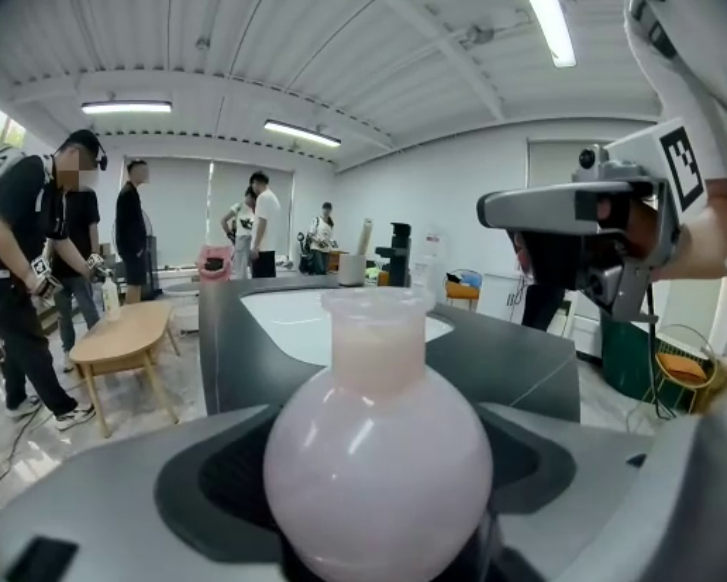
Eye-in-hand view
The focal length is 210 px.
Need to know the nearer one: the point at 460,257 or the point at 231,202. Reply in plain English.
The point at 460,257 is in front.
How much distance separates the camera from the point at 540,338? Reply in plain English.
0.28 meters, roughly.
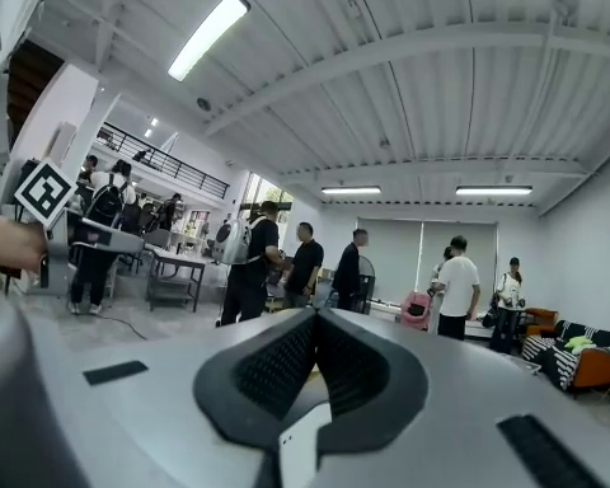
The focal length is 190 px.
Need to know the nearer one: the point at 463,286 or the point at 183,290. Reply in plain English.
The point at 463,286 is in front.
How much distance separates the camera from the point at 389,108? Reply in plain English.
1.61 meters, roughly.
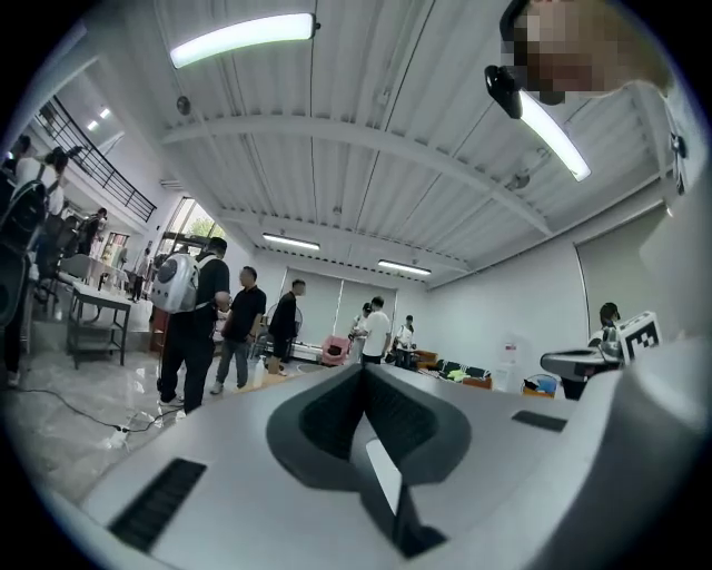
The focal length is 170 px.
Need to know the nearer one: the point at 437,194 or the point at 434,272. Reply in plain English.
The point at 437,194 is in front.
How much distance separates the camera from the point at 427,231? Reply in plain English.
2.59 meters, roughly.
